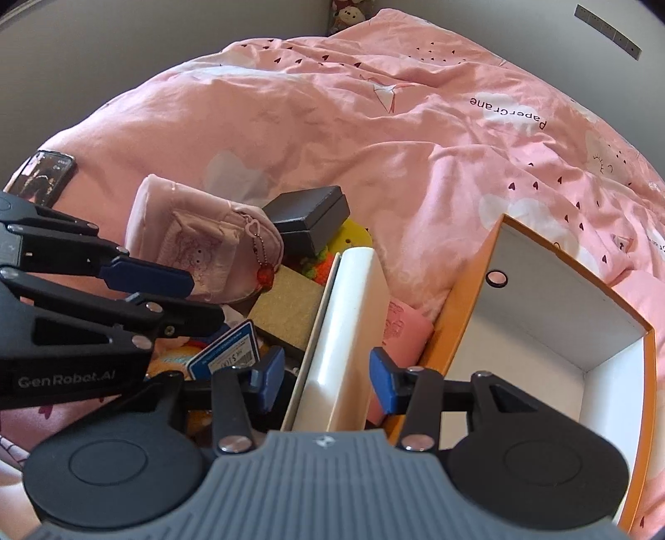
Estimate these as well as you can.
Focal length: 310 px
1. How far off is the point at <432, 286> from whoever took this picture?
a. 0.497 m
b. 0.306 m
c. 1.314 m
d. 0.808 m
b
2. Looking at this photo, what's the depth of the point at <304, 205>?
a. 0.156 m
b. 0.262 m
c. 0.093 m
b
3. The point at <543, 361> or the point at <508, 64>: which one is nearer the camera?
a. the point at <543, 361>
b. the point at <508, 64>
a
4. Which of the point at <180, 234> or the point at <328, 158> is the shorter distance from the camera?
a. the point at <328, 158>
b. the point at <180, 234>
b
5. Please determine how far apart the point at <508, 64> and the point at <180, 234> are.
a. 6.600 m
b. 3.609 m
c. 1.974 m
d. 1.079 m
d
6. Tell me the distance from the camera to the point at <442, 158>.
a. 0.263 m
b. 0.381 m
b
